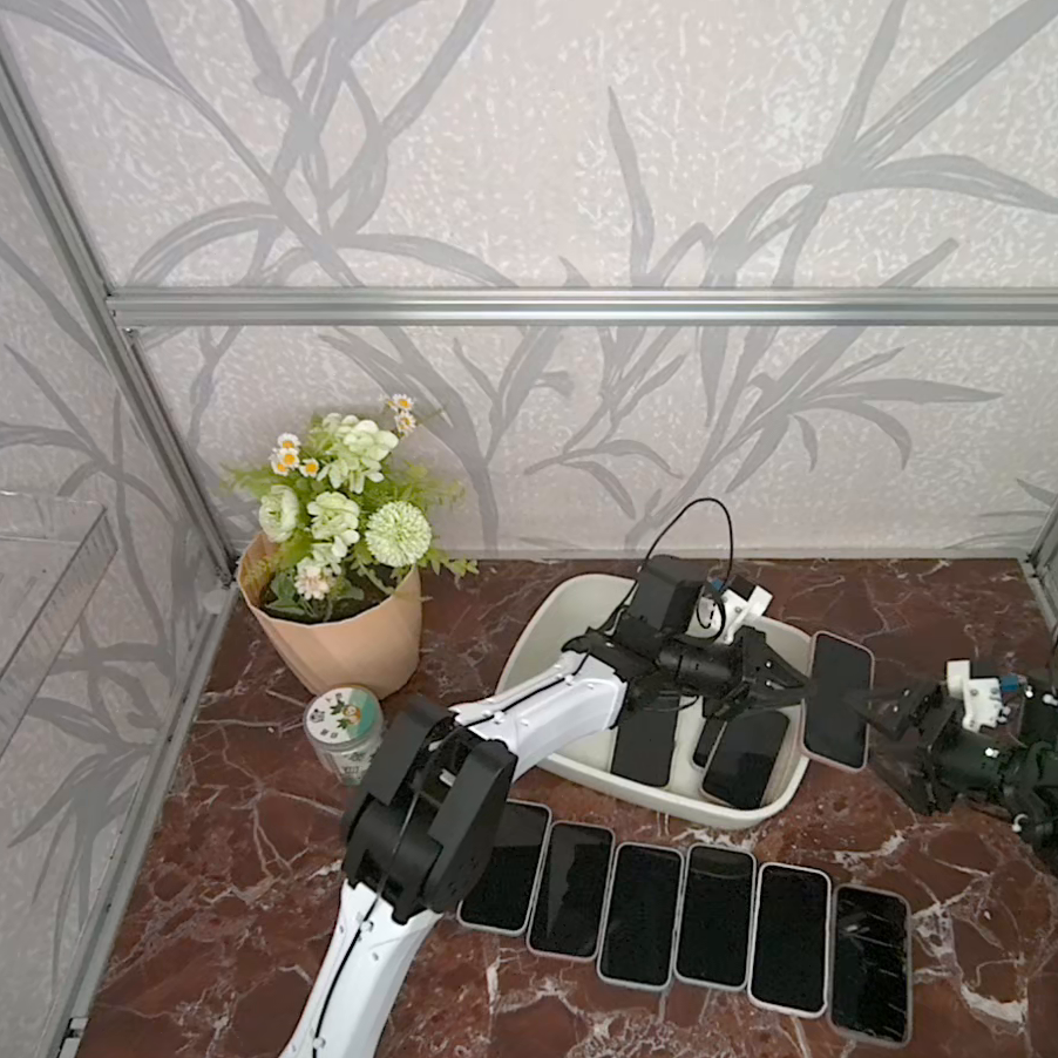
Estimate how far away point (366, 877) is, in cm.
62.0
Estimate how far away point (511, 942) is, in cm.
88.0
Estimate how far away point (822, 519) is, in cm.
123.2
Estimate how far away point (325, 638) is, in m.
0.941
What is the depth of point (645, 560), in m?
0.798
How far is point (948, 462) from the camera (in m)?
1.158
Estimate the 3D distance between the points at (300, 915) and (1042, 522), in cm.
109.4
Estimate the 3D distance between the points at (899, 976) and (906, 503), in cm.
64.9
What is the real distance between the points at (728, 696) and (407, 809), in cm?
36.4
